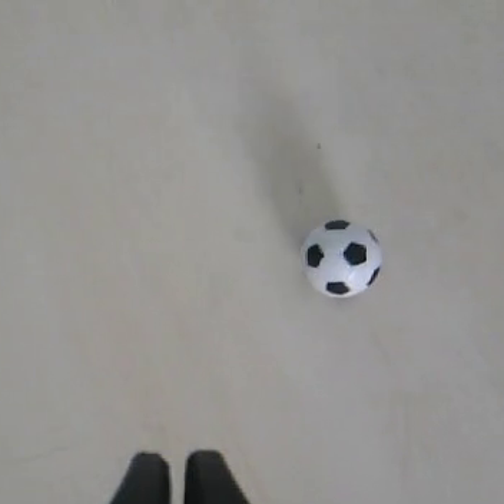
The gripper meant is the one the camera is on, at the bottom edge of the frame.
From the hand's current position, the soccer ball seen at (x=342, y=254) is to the right.
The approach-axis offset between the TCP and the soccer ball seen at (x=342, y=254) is 19cm.
